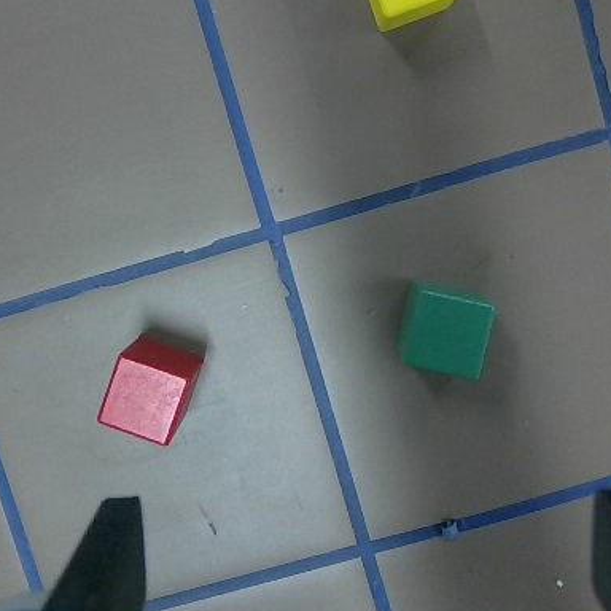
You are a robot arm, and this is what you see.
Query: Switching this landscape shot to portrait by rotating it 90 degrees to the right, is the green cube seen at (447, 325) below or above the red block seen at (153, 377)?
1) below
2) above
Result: 1) below
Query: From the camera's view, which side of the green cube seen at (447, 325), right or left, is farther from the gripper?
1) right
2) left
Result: 1) right
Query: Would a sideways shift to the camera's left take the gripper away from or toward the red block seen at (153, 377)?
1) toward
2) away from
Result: 1) toward
